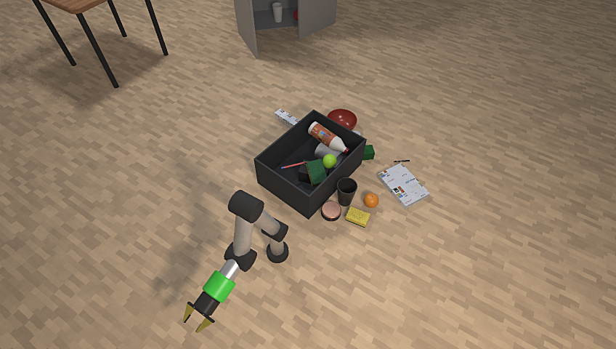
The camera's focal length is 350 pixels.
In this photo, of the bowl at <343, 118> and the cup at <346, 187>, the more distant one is the bowl.
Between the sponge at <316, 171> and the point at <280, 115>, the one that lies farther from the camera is the point at <280, 115>.
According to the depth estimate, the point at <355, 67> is 2.13 m from the camera.
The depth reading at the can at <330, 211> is 1.46 m.
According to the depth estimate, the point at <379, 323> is 1.22 m from the camera.
